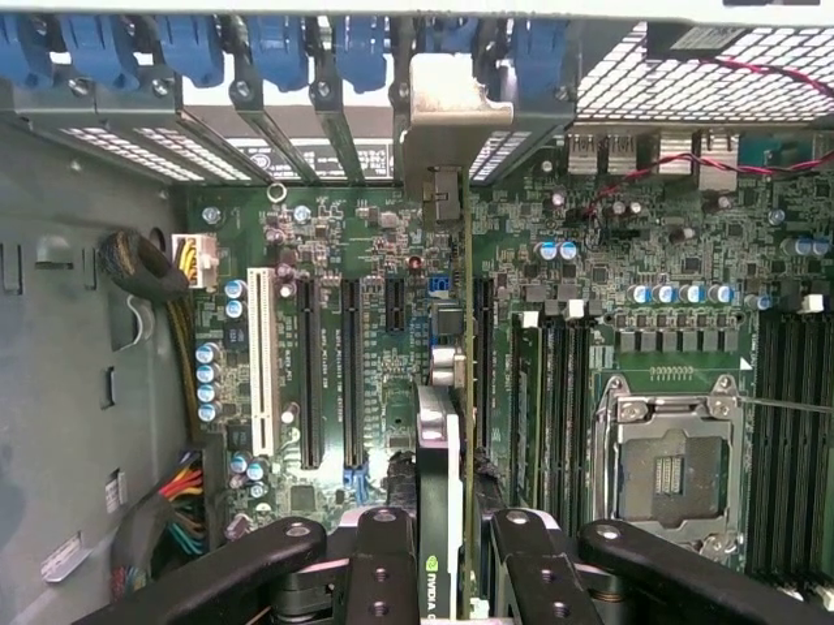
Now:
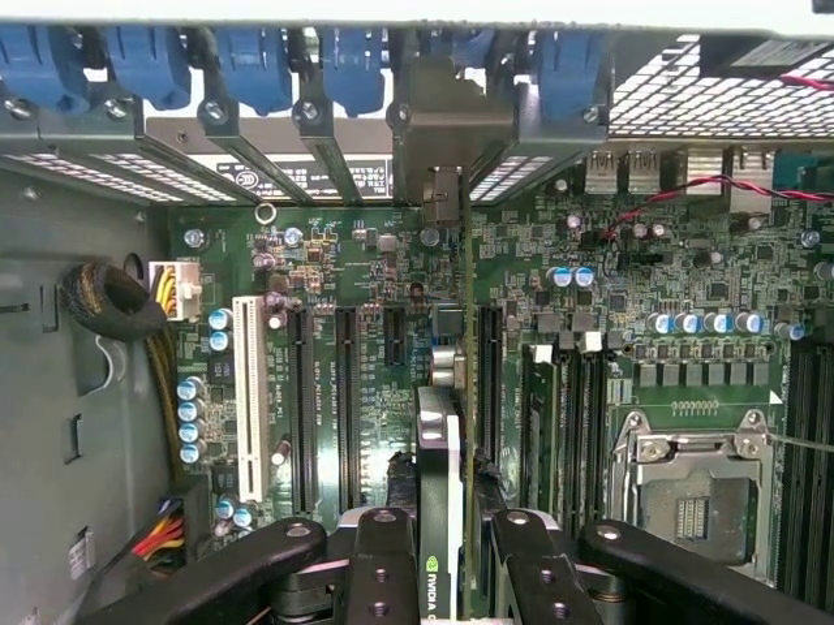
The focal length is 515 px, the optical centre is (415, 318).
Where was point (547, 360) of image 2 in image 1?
[534, 324]
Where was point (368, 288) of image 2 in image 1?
[370, 261]
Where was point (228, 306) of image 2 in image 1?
[243, 277]
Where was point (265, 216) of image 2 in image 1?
[276, 195]
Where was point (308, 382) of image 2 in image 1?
[315, 347]
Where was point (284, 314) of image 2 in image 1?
[294, 285]
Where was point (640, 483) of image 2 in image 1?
[621, 442]
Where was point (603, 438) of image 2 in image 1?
[587, 400]
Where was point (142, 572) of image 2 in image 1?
[168, 511]
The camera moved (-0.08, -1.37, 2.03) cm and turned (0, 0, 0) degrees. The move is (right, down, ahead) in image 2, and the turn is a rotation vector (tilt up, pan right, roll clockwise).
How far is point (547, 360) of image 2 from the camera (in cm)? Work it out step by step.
Match in image 1: (534, 324)
Lens distortion: small
Corrected for the turn = (534, 324) rotated by (0, 0, 0) degrees = (534, 324)
Shift in y = 324 - 360 = -36 px
Pixels from centre = 324 - 318 = 6 px
Depth = (focal length · move down - pixels from centre · move ahead) / shift = (515 · (-1.37) - 6 · 2.03) / (-36) = (-705.55 - 12.18) / (-36) = -717.73 / (-36) = 19.9 cm
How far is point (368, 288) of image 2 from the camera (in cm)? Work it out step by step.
Match in image 1: (370, 261)
Lens distortion: small
Corrected for the turn = (370, 261) rotated by (0, 0, 0) degrees = (370, 261)
Shift in y = 261 - 288 = -27 px
Pixels from centre = 261 - 318 = -57 px
Depth = (focal length · move down - pixels from centre · move ahead) / shift = (515 · (-1.37) - (-57) · 2.03) / (-27) = (-705.55 - (-115.71)) / (-27) = -589.84 / (-27) = 21.8 cm
